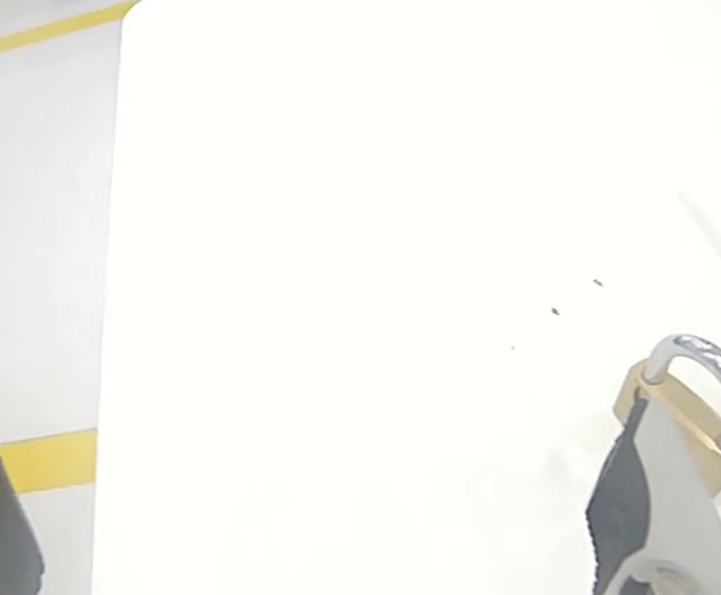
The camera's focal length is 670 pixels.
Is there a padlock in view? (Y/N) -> Y
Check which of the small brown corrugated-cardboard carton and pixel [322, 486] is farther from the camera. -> I can't spot any small brown corrugated-cardboard carton.
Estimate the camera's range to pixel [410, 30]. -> ~42.4 cm
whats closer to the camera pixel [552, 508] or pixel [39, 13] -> pixel [552, 508]
